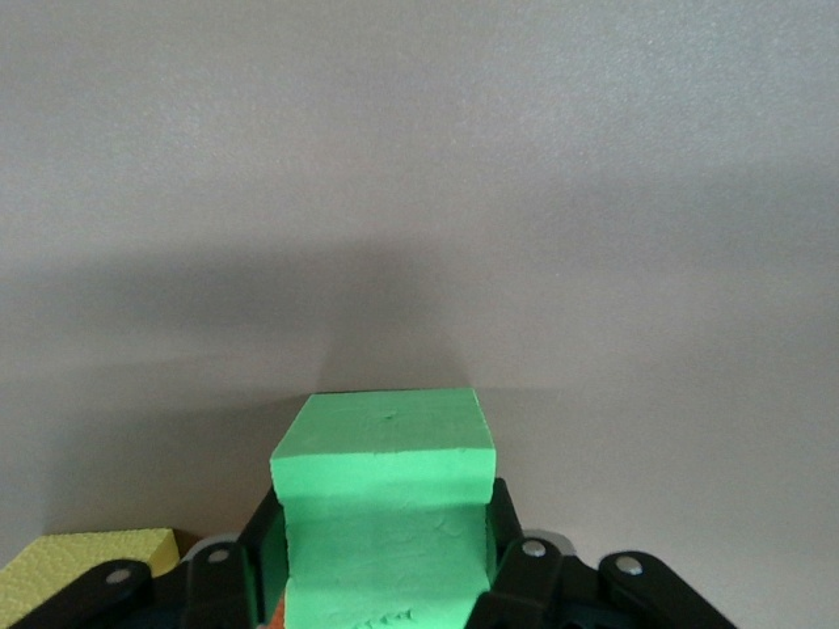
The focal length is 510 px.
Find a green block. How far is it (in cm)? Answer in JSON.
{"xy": [383, 475], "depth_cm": 13.3}
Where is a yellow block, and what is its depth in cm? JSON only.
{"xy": [54, 560], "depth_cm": 20.2}
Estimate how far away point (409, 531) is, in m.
0.134
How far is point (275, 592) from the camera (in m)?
0.130
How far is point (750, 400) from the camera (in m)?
0.187
